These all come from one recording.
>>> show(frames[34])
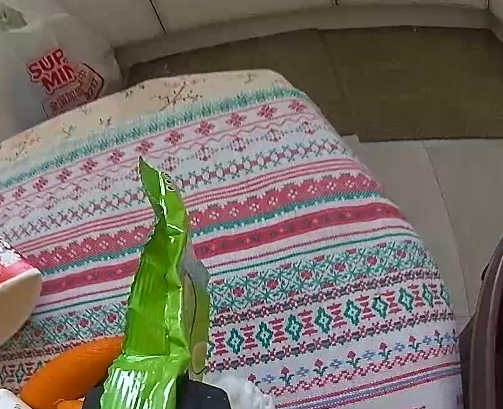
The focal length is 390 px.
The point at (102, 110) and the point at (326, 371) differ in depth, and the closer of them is the point at (326, 371).
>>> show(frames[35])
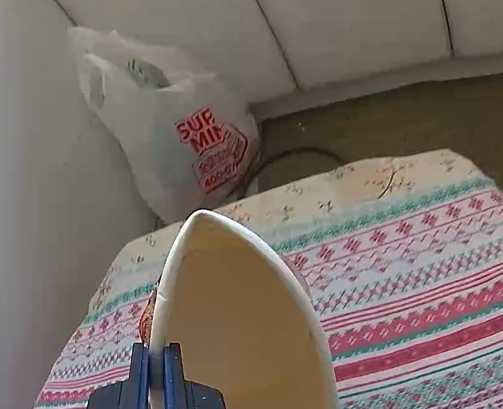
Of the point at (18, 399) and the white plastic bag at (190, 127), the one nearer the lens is the point at (18, 399).
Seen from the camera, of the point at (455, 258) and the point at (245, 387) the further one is the point at (455, 258).
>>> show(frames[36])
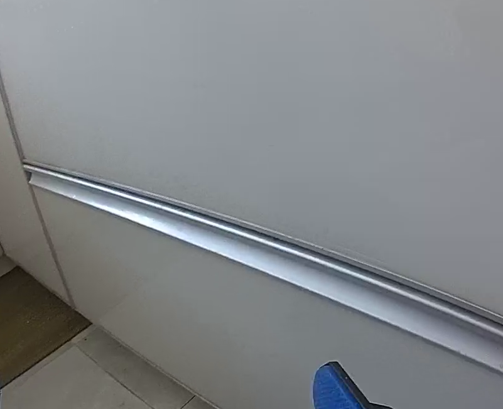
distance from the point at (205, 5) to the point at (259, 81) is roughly 7 centimetres
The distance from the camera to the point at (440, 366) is 26 centimetres.
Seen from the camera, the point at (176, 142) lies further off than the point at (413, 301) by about 8 centimetres.
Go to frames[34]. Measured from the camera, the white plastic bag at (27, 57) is 65 centimetres away.
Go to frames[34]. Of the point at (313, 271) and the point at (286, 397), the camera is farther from the point at (313, 271).
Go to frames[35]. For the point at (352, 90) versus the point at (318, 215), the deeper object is the point at (352, 90).
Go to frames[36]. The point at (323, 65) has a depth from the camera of 24 centimetres.
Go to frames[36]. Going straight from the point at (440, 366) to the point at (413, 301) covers 6 centimetres.
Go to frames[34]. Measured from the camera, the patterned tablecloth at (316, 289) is 24 centimetres away.
